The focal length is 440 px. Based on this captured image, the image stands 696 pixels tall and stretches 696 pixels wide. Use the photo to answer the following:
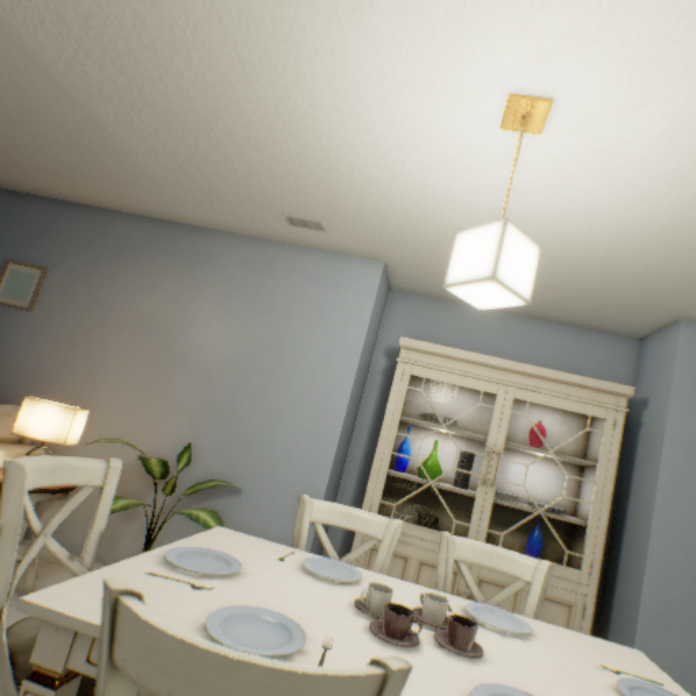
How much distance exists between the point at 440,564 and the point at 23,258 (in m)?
3.73

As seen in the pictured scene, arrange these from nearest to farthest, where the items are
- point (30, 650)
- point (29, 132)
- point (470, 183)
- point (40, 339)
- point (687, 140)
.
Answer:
point (30, 650), point (687, 140), point (470, 183), point (29, 132), point (40, 339)

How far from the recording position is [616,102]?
1.40 meters

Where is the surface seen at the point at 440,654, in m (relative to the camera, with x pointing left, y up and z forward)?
(-0.25, -0.82, 1.10)

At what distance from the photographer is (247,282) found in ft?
10.5

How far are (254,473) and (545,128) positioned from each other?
2.45m

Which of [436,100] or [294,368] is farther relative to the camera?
[294,368]

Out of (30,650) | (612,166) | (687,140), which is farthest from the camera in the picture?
(612,166)

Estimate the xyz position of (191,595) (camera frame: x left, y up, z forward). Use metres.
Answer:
(0.41, -0.65, 1.12)

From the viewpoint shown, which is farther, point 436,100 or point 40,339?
point 40,339

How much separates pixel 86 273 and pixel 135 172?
3.42 feet

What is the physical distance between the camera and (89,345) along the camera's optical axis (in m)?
3.28

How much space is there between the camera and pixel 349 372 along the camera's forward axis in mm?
2927

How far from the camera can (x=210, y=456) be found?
9.64 feet

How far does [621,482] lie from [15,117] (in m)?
4.34

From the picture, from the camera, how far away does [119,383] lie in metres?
3.17

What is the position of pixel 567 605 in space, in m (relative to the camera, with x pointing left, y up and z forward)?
(-1.30, -1.52, 2.41)

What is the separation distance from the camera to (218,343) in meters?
3.13

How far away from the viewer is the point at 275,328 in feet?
10.1

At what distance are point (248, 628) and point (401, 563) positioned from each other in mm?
1833

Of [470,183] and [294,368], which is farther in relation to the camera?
[294,368]

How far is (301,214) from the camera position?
2.74 m

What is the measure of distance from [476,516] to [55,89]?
315cm
